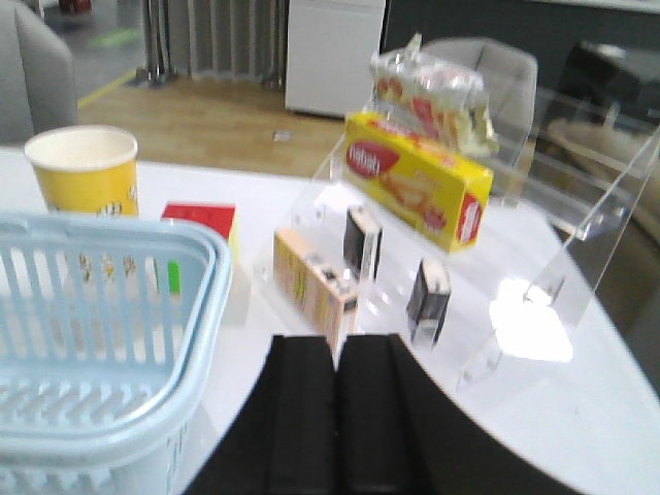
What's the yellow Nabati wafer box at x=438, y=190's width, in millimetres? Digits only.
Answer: 87
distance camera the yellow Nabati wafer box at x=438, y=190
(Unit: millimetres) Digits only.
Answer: 491
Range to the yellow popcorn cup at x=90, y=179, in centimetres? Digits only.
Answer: 55
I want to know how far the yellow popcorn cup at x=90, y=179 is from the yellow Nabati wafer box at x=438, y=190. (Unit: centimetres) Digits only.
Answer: 37
